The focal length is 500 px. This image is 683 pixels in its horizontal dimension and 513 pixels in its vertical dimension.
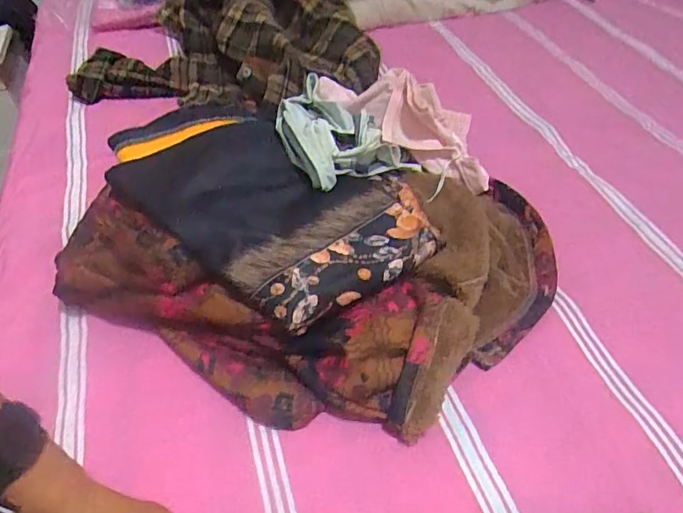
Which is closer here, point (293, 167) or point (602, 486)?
point (602, 486)

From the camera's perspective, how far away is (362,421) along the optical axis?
48.8 centimetres

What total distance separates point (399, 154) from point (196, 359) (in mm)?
350

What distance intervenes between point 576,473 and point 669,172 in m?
0.619

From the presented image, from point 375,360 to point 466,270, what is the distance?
139mm

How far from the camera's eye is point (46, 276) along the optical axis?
619 mm

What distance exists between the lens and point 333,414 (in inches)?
19.34

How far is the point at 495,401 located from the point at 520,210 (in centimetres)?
27.5

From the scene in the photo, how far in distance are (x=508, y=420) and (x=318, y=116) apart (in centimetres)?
40.5

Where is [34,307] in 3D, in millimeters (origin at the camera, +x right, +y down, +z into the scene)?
(-366, 61, 594)

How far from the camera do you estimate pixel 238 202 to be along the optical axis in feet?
1.690

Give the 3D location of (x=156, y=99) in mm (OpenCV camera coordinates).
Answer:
(-306, -260, 826)

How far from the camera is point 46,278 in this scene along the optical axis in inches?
24.27

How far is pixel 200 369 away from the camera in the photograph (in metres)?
0.507

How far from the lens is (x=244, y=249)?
1.597ft

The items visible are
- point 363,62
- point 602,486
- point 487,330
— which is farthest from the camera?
point 363,62

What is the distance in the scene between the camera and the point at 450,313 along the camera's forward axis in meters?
0.488

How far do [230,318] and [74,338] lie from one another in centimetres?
20.8

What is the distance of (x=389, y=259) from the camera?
520mm

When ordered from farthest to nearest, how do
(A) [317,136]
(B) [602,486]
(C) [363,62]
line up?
(C) [363,62]
(A) [317,136]
(B) [602,486]

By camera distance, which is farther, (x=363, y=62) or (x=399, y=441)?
(x=363, y=62)

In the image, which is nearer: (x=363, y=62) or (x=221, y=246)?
(x=221, y=246)

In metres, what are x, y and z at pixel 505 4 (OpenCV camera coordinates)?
(0.371, -0.569, 1.125)
